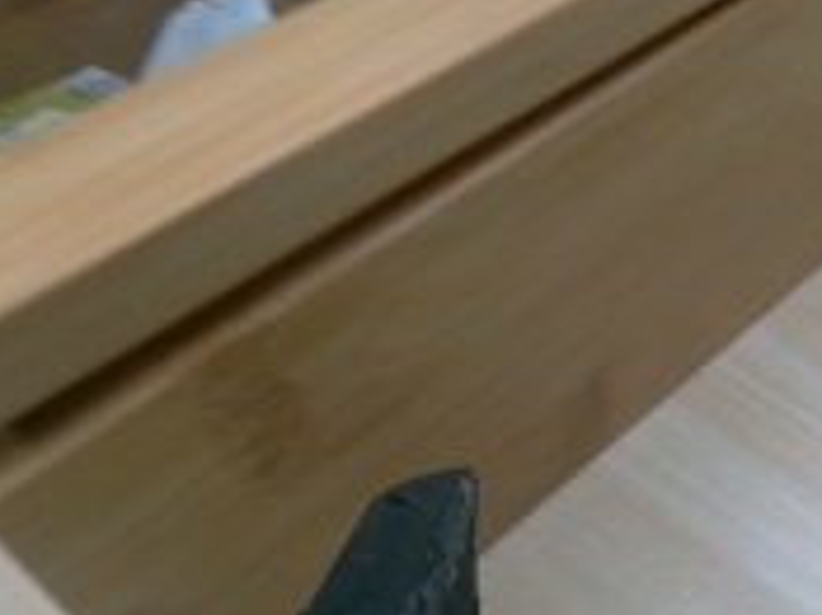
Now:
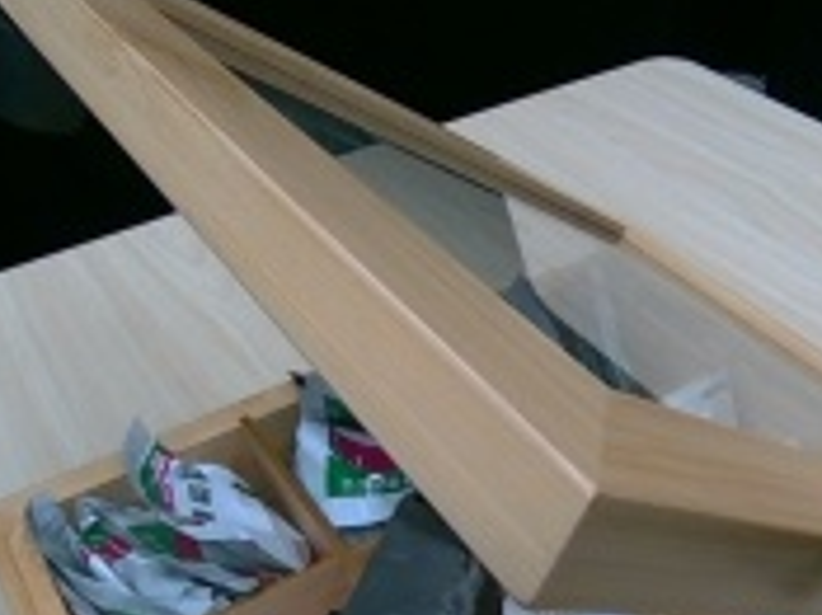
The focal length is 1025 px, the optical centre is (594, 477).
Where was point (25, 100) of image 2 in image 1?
moved
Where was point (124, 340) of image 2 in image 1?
out of view
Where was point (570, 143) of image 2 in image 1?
out of view
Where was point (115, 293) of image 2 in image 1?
out of view
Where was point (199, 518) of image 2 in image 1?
out of view
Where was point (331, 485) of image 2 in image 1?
out of view
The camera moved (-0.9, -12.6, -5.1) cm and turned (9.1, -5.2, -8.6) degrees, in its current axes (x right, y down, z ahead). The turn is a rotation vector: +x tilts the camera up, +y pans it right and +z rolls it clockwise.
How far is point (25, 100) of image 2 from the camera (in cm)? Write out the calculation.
In image 1: it moved, so can't triangulate
Depth by eye ≈ 21.9 cm
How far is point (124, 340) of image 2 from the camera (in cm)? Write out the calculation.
In image 1: out of view, so can't triangulate
Depth by eye ≈ 47.6 cm
